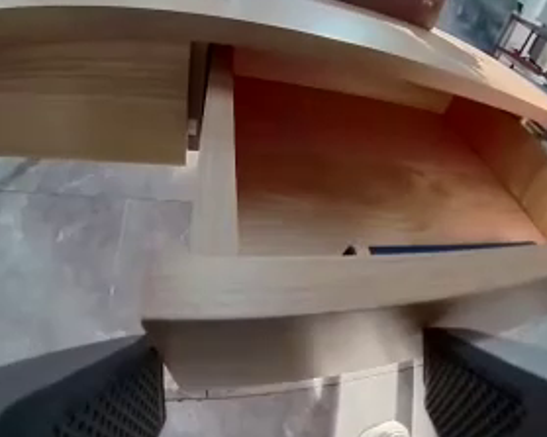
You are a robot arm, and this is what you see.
[request] In the actual world, the point at <169, 189> is how far from the point at <442, 240>?
1) 57.7 centimetres 2) 13.8 centimetres 3) 117.8 centimetres 4) 28.2 centimetres
[reply] 1
[request] In the actual world, the point at <161, 136> is how far from the point at <46, 48>?
1) 6.7 centimetres 2) 4.3 centimetres 3) 10.3 centimetres
[reply] 3
[request] In the actual world, the point at <381, 167> is how far from the point at <406, 181>?
1) 10.0 centimetres 2) 4.1 centimetres 3) 6.4 centimetres 4) 2.6 centimetres
[reply] 4
